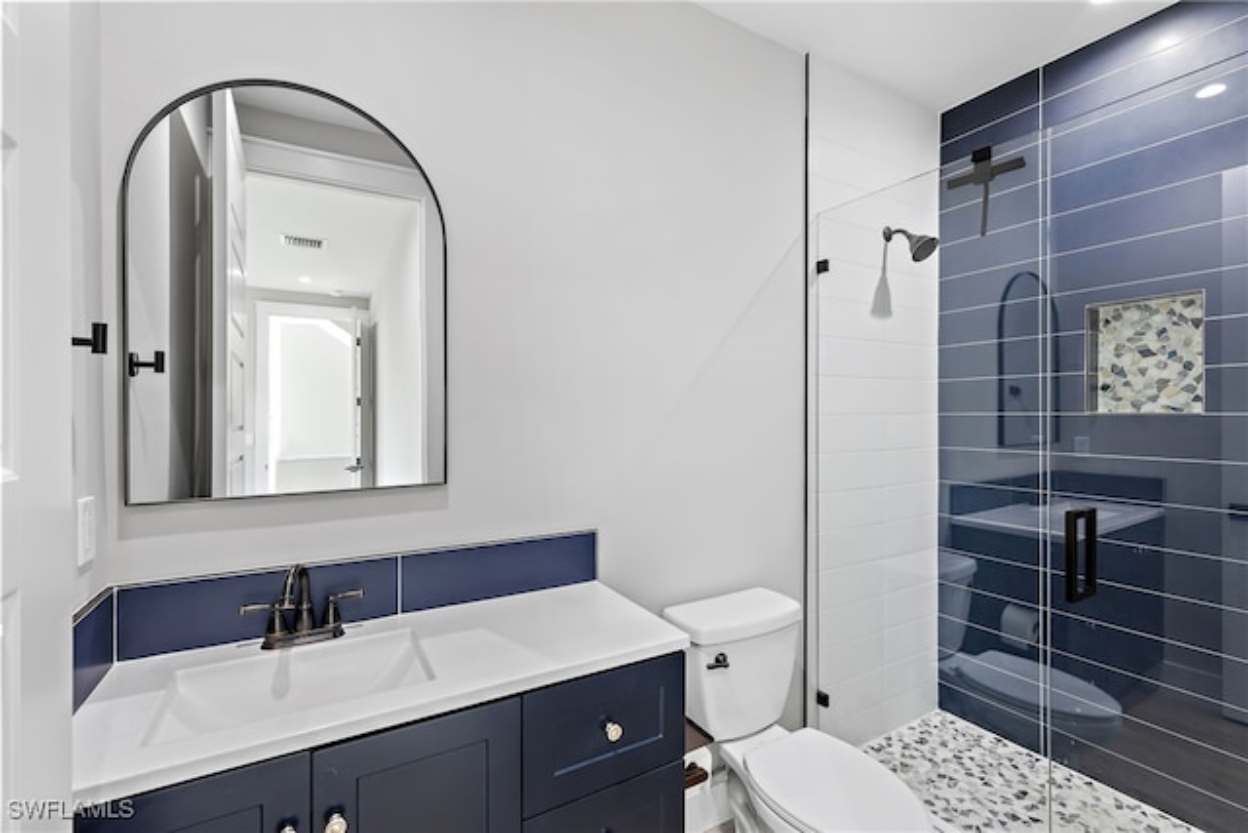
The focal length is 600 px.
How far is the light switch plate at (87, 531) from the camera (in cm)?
106.7
